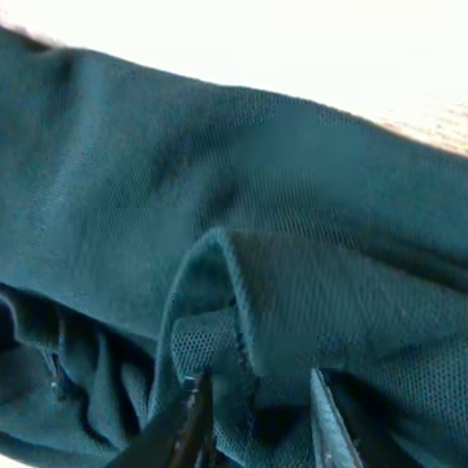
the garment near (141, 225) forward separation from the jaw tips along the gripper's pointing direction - 1.3in
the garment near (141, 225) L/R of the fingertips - left
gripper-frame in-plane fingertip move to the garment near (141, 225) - 1.4in to the left, then 1.0in up
